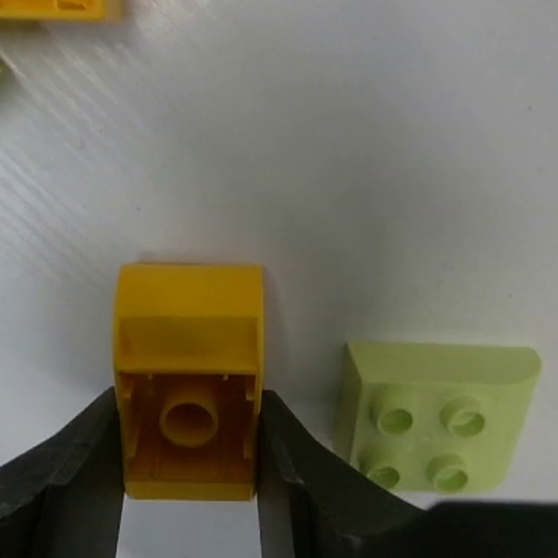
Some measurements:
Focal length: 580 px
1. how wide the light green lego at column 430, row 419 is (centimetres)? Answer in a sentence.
It measures about 4.3 cm.
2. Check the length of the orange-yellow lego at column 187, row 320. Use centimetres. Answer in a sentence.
I'd say 5.3 cm.
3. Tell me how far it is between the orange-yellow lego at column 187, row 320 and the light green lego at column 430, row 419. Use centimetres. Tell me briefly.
Somewhere around 6.0 cm.
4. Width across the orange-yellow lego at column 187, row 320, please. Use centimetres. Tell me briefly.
3.1 cm
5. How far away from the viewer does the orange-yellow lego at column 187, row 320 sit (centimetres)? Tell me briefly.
Looks like 11.9 cm.
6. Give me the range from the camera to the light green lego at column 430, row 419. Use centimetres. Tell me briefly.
Looks like 13.0 cm.
